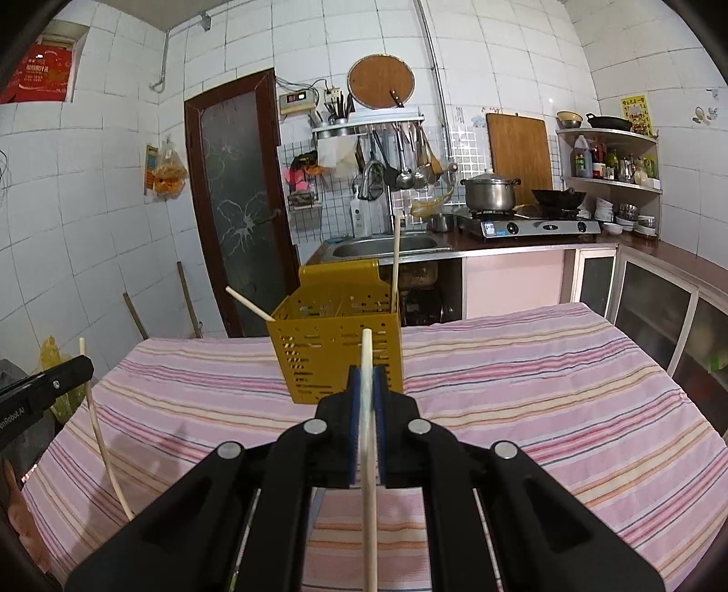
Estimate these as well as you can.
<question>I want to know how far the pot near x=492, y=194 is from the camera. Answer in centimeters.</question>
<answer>~108.4 centimeters</answer>
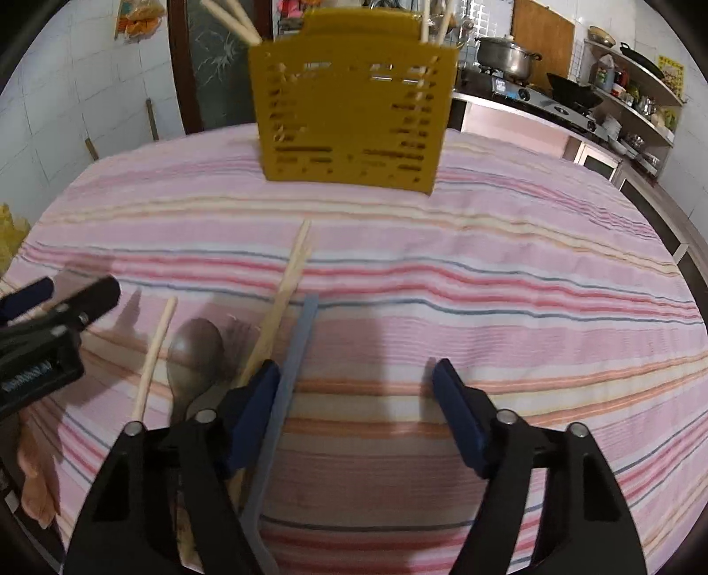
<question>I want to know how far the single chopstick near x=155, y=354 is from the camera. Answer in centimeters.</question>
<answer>~11.8 centimeters</answer>
